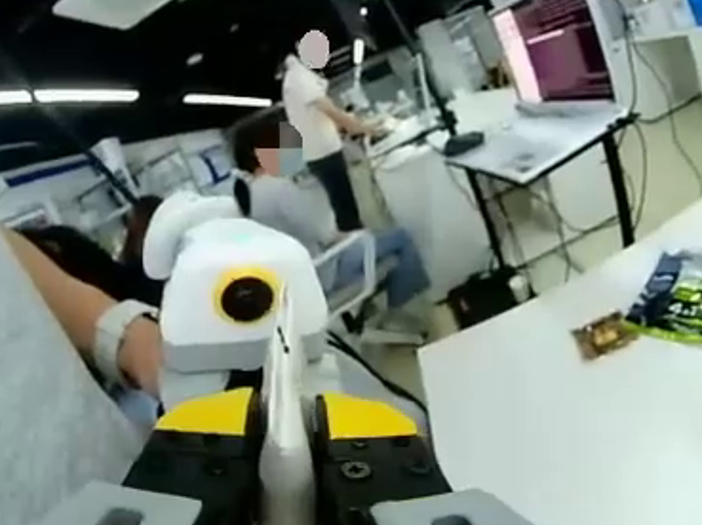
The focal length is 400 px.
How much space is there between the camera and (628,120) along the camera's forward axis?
50.8cm

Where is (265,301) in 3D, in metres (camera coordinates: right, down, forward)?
(-0.034, 0.016, 0.159)

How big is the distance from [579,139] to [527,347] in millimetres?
346

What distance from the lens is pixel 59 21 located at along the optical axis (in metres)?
2.053

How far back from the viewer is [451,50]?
4.477 metres

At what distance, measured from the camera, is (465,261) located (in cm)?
180.3

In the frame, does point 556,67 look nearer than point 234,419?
No

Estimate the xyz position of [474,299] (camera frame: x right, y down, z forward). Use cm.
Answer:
(53.0, 16.6, 166.8)

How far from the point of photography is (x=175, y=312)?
6.08 inches

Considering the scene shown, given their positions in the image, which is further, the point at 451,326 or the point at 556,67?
the point at 451,326

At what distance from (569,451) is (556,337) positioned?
0.505ft

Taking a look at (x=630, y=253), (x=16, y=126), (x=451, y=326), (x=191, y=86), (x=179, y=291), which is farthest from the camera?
(x=191, y=86)

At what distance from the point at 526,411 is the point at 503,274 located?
1.385m

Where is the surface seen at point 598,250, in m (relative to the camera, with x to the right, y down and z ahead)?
(1.179, -0.017, 1.656)

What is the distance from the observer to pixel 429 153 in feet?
5.317

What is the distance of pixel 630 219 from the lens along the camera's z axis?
0.745 m

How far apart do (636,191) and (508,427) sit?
231.0 cm

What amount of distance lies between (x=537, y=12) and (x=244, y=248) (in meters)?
0.736

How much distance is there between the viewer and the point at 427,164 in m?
1.640

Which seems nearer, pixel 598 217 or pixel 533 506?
pixel 533 506

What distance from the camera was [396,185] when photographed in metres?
1.685

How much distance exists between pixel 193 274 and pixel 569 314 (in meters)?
0.414

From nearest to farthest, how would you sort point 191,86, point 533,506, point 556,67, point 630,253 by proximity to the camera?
point 533,506 → point 630,253 → point 556,67 → point 191,86
